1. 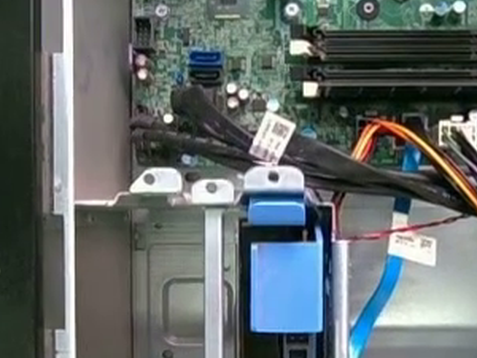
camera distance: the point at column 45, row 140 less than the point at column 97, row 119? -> Yes
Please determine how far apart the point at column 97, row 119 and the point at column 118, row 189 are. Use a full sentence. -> Measured in 3D, the distance from the point at column 97, row 119 to the point at column 118, row 189 is 4.3 centimeters.
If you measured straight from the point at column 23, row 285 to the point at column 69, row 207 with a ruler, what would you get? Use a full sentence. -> The distance from the point at column 23, row 285 to the point at column 69, row 207 is 2.4 centimeters.
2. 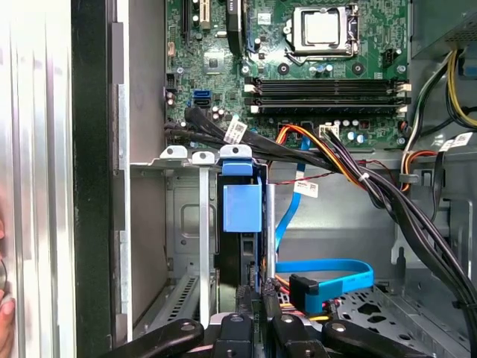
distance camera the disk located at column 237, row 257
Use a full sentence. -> Relative to the camera, the disk located at column 237, row 257 sits at a depth of 16.8 centimeters.
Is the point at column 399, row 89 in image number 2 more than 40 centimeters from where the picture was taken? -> No
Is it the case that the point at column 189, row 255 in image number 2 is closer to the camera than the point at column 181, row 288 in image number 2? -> No
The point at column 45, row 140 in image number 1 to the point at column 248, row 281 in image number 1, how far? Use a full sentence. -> Measured in 3D, the distance from the point at column 45, row 140 in image number 1 to the point at column 248, row 281 in image number 1 is 6.9 centimeters.
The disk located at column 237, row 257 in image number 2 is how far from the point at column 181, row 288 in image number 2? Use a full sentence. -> The distance from the point at column 181, row 288 in image number 2 to the disk located at column 237, row 257 in image number 2 is 13.2 centimeters.
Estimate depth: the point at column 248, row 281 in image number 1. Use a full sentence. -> The point at column 248, row 281 in image number 1 lies at roughly 18.4 centimeters from the camera.
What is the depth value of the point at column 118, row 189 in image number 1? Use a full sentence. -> The z-distance from the camera to the point at column 118, row 189 in image number 1 is 30.9 centimeters.
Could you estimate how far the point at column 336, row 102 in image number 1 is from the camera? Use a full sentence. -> Looking through the camera, the point at column 336, row 102 in image number 1 is about 31.9 centimeters away.
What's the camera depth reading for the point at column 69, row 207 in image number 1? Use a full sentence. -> The estimated depth of the point at column 69, row 207 in image number 1 from the camera is 17.8 centimeters.
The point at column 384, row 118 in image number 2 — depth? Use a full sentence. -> Relative to the camera, the point at column 384, row 118 in image number 2 sits at a depth of 29.7 centimeters.
